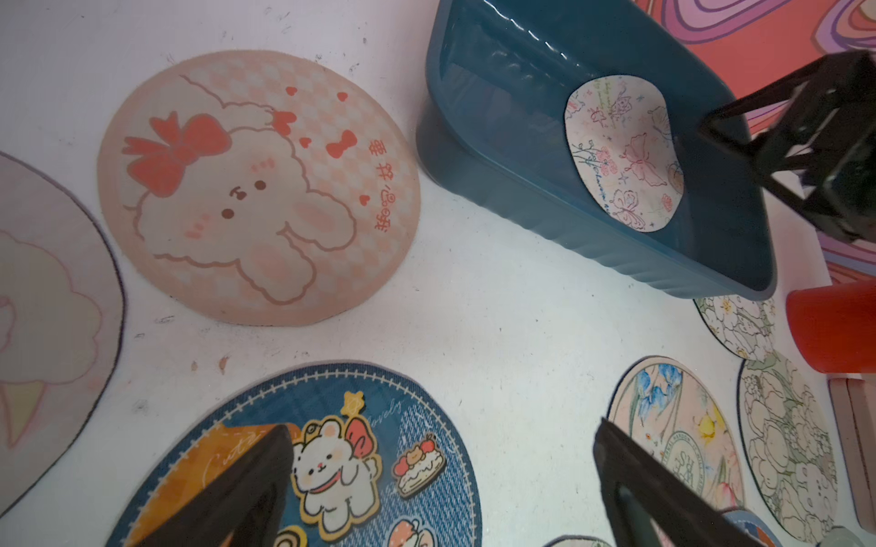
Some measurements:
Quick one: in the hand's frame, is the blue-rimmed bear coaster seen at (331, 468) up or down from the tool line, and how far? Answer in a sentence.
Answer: The up/down offset of the blue-rimmed bear coaster seen at (331, 468) from the tool axis, in the gripper's own frame, is 3.1 in down.
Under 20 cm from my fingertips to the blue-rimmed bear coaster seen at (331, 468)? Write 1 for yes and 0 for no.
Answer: 1
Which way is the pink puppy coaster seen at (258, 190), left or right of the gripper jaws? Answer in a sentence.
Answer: The pink puppy coaster seen at (258, 190) is positioned to the gripper's left.
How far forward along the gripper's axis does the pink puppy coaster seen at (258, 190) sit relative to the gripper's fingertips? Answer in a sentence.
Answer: In the pointing direction, the distance still to close between the jaws and the pink puppy coaster seen at (258, 190) is 4.9 in.
